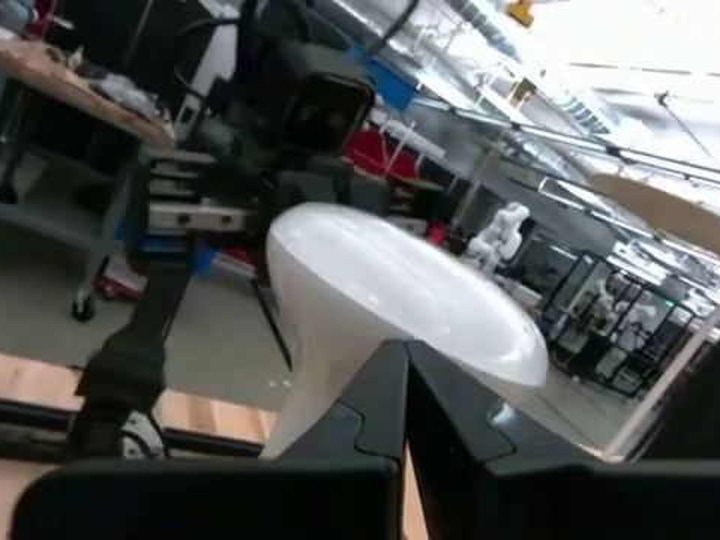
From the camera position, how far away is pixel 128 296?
258.9 centimetres

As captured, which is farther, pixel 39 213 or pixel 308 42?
pixel 39 213

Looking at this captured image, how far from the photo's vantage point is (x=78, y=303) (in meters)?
2.26

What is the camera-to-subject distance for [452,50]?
418.7cm

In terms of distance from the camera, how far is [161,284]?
51.1cm

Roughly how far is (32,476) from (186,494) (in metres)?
0.62

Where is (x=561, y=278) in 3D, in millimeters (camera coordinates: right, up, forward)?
(2473, -101, 5897)

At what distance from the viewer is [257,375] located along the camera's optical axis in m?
2.63

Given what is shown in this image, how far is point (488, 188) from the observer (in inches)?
214.37

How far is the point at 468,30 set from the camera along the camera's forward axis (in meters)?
4.15

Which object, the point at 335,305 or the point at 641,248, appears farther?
the point at 641,248

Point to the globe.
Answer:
[324, 375]

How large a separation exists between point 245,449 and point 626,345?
6140mm

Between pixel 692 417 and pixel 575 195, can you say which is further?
pixel 575 195

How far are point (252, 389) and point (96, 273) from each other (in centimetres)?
95.7

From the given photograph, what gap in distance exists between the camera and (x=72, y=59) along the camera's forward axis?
2.25m

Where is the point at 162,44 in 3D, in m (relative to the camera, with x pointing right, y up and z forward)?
(-1.505, 1.724, 3.647)

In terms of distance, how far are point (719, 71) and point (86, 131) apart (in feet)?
14.34
